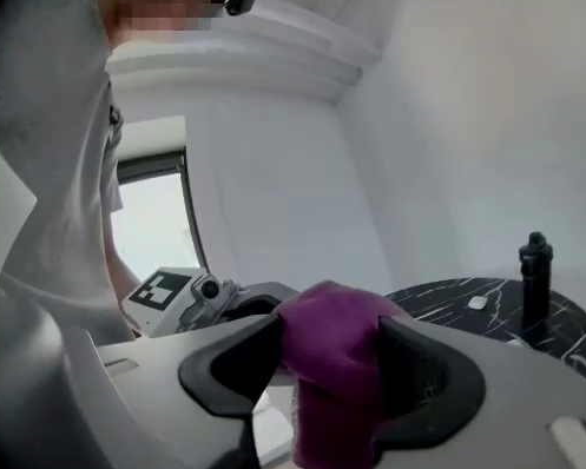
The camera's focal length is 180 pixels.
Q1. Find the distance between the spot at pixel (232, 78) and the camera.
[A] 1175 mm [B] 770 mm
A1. B

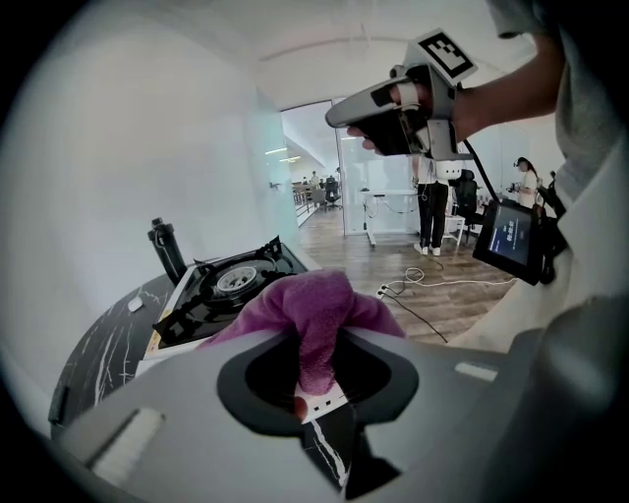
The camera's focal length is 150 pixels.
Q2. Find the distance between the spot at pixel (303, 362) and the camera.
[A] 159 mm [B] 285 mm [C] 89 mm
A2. C

